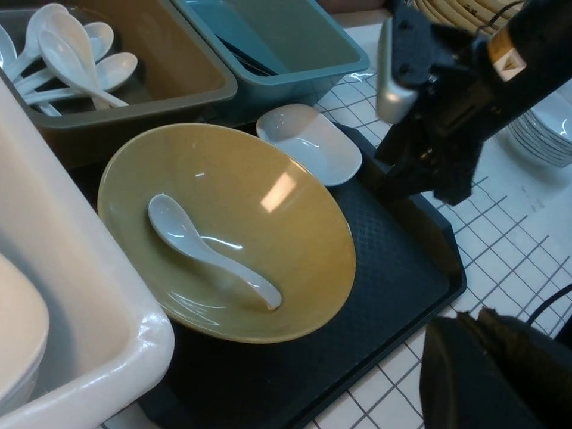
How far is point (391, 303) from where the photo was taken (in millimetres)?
582

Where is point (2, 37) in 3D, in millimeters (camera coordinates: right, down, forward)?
(-292, -182, 550)

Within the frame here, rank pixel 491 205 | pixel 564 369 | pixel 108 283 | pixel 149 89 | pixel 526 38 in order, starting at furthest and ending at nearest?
pixel 491 205 → pixel 149 89 → pixel 526 38 → pixel 108 283 → pixel 564 369

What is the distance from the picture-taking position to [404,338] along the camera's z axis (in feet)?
1.79

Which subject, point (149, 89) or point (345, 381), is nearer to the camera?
point (345, 381)

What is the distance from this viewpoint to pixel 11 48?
0.55 m

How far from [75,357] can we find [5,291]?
2.29 inches

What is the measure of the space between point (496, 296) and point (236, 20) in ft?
1.80

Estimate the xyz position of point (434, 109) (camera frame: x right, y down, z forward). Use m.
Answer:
(0.115, -0.081, 0.423)

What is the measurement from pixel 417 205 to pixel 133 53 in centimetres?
38.9

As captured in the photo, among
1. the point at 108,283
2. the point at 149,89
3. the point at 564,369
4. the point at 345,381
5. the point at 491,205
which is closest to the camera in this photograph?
the point at 564,369

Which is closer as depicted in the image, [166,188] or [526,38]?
[526,38]

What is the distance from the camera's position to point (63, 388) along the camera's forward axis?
0.816ft

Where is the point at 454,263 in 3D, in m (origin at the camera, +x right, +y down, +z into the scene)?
(0.200, 0.058, 0.643)

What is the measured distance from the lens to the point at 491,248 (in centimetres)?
73.3

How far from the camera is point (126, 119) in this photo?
0.46 m

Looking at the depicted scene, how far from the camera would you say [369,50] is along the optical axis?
982mm

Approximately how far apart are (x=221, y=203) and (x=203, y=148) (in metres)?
0.06

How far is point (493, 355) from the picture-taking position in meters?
0.10

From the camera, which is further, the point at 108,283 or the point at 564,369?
the point at 108,283

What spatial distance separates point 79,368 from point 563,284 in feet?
2.15

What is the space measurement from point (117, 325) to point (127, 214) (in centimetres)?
17.6

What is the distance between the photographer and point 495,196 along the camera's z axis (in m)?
0.82
